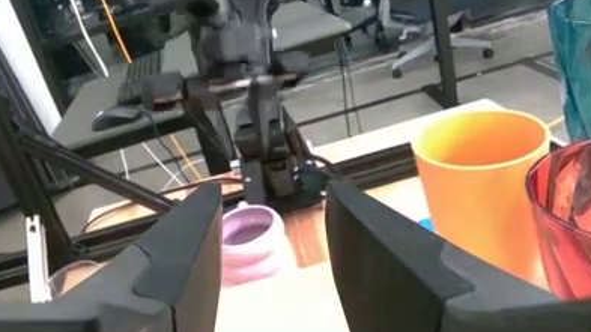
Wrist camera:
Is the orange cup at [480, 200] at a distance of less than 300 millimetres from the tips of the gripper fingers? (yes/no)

Yes.

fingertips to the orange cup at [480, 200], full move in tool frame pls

Right: 131 millimetres; down: 87 millimetres; forward: 148 millimetres.

